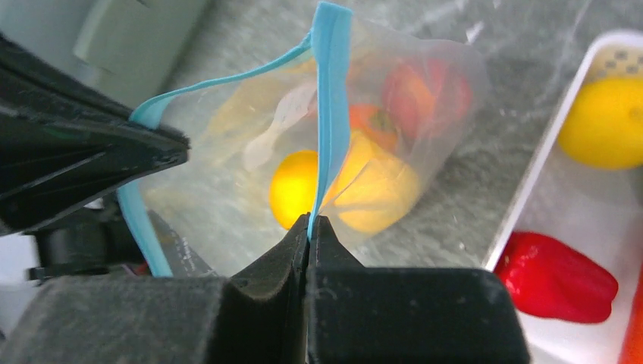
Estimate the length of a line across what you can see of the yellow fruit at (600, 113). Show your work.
True size ~ 7.1 cm
Edges: (600, 79), (600, 167)
Size in the image = 167 - 79 = 88 px
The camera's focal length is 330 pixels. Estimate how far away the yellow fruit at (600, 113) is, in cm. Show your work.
Distance = focal length * true size / size in the image = 330 * 7.1 / 88 = 26.6 cm
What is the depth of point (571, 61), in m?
0.317
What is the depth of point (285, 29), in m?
0.428
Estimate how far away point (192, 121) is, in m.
0.472
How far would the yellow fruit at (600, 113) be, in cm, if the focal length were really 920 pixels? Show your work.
Distance = focal length * true size / size in the image = 920 * 7.1 / 88 = 74.2 cm
